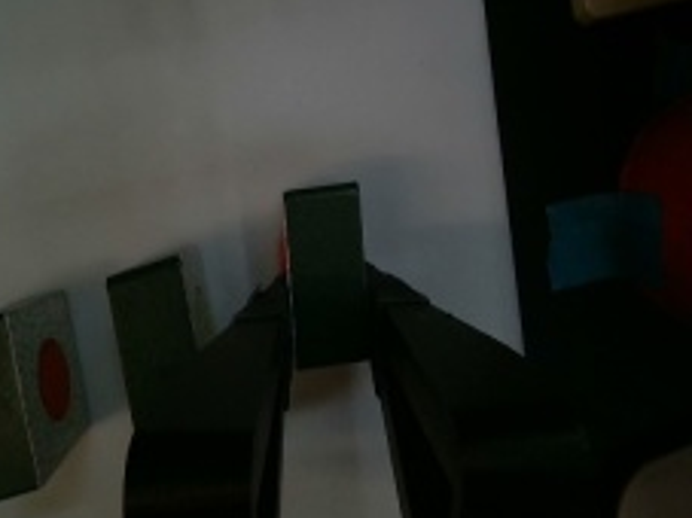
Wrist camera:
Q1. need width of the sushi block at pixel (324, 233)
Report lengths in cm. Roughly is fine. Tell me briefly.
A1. The true width of the sushi block at pixel (324, 233) is 2 centimetres.

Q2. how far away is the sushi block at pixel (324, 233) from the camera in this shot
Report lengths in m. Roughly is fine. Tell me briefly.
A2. The range from the camera to the sushi block at pixel (324, 233) is 0.12 metres.

